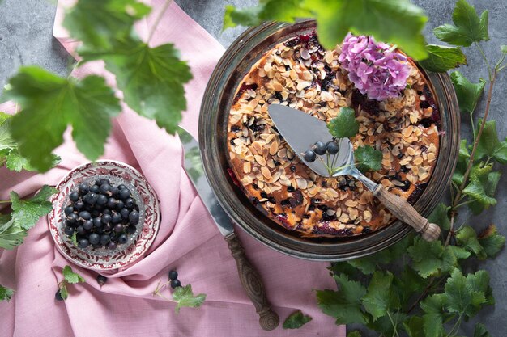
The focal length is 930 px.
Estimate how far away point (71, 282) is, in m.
1.143
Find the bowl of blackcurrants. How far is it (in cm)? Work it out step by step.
Location: (104, 215)
Opposite edges: (66, 257), (142, 174)
Apparent span = sqrt((142 - 66)^2 + (257 - 174)^2) = 113 px
True span ≈ 14.0 cm
Depth = focal length * true span / apparent span = 930 * 14.0 / 113 = 115.2 cm
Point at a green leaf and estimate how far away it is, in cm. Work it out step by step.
Location: (60, 113)
Opposite edges: (13, 116), (117, 114)
Apparent span = sqrt((117 - 13)^2 + (116 - 114)^2) = 104 px
True span ≈ 7.5 cm
Depth = focal length * true span / apparent span = 930 * 7.5 / 104 = 67.1 cm
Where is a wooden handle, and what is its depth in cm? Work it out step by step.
Location: (253, 284)
Opposite edges: (229, 234), (272, 329)
Apparent span = sqrt((272 - 229)^2 + (329 - 234)^2) = 104 px
True span ≈ 12.9 cm
Depth = focal length * true span / apparent span = 930 * 12.9 / 104 = 115.4 cm
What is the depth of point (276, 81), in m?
1.045
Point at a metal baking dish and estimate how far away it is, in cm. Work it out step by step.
Location: (257, 216)
Opposite edges: (201, 107), (429, 212)
Apparent span = sqrt((429 - 201)^2 + (212 - 107)^2) = 251 px
True span ≈ 29.5 cm
Depth = focal length * true span / apparent span = 930 * 29.5 / 251 = 109.3 cm
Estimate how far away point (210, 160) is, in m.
1.093
